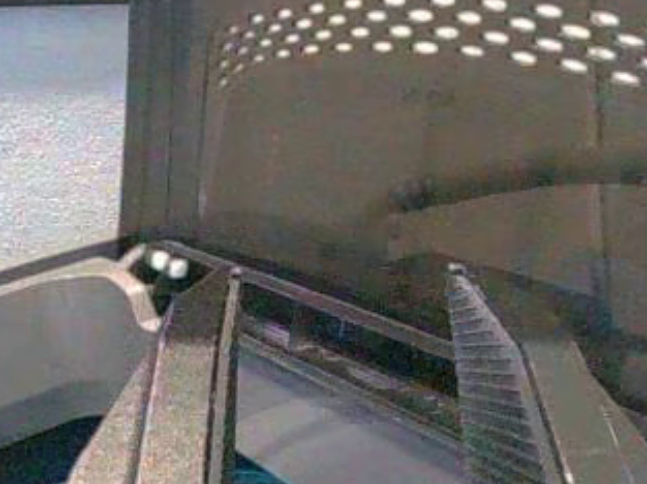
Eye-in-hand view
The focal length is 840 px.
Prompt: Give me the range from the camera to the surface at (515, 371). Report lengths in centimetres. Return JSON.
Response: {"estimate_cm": 9.0}

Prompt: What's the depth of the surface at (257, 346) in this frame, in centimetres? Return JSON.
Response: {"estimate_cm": 41.4}

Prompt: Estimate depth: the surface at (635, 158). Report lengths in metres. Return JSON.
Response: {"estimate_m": 0.285}

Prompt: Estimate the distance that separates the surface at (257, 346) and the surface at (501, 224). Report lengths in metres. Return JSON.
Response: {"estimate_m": 0.145}

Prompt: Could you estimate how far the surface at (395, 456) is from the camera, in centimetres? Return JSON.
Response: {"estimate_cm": 35.7}

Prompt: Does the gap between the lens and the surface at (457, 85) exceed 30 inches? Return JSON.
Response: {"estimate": false}

